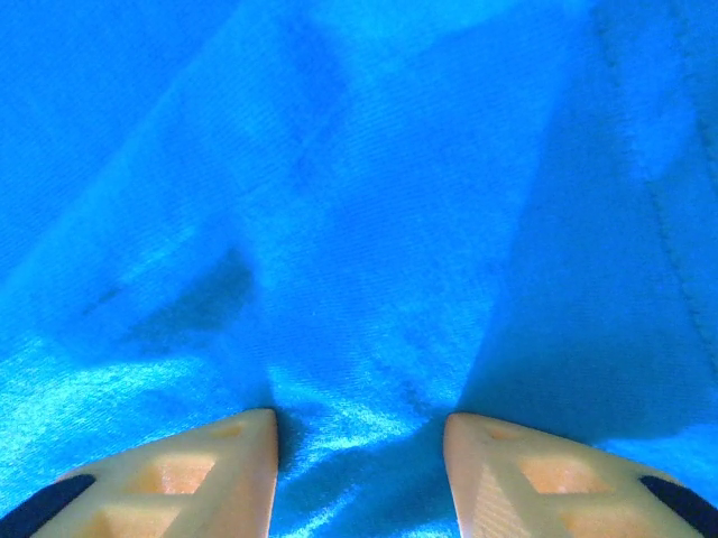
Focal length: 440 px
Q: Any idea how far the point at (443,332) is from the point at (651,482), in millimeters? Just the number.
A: 36
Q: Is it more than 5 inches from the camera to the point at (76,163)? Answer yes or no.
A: No.
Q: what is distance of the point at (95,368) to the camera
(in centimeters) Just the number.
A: 8.9
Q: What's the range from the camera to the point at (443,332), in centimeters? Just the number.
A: 7.7
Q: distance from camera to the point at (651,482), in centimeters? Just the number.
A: 6.2
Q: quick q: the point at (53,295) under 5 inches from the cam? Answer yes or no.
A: Yes.
